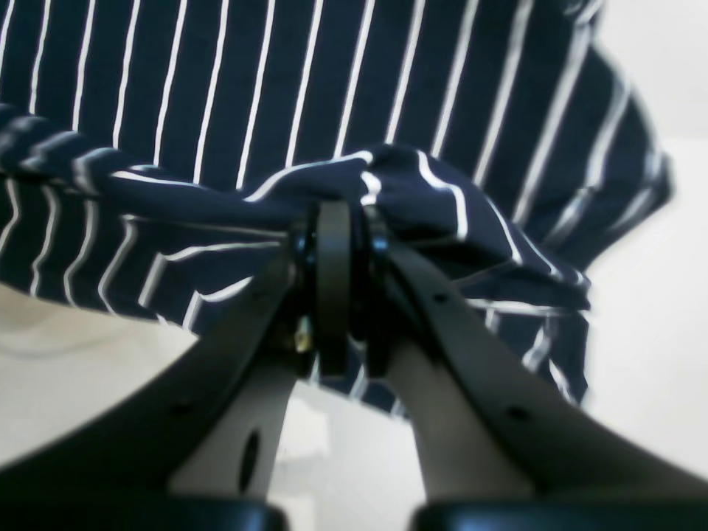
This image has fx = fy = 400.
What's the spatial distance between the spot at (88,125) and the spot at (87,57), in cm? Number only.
3.9
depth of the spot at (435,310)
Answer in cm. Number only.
7.8
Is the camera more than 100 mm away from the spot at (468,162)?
yep
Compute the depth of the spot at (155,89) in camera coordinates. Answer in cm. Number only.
22.7
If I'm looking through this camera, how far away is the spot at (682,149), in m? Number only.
0.216
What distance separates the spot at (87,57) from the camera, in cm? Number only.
23.3
